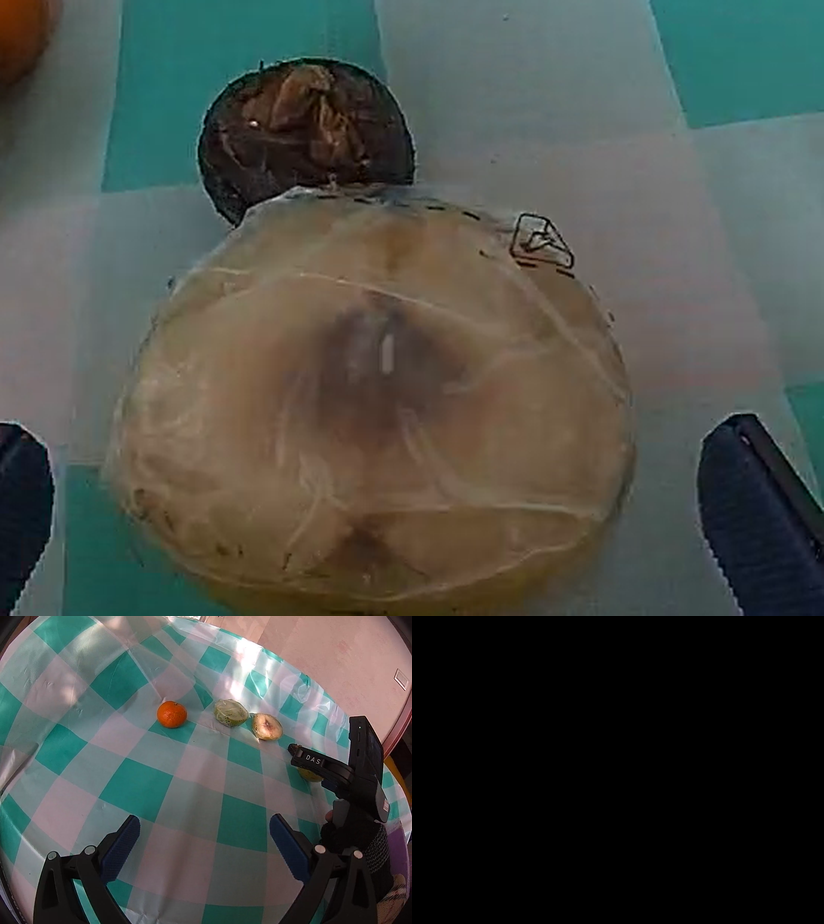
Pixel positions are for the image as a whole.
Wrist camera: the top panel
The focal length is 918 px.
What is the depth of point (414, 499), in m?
0.095
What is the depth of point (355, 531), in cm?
9.4
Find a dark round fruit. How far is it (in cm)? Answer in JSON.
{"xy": [306, 140], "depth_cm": 14.7}
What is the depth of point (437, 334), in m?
0.107
